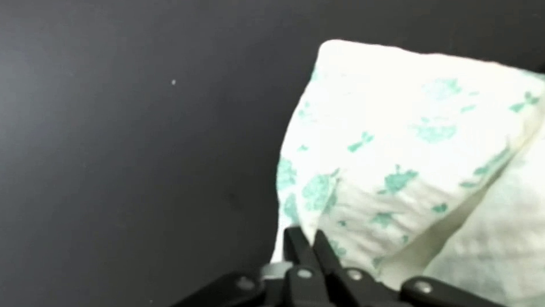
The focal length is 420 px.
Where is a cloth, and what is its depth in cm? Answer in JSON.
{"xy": [406, 133], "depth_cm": 15.3}
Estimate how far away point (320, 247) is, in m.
0.150
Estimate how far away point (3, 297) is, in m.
0.198
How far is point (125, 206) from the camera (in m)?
0.180
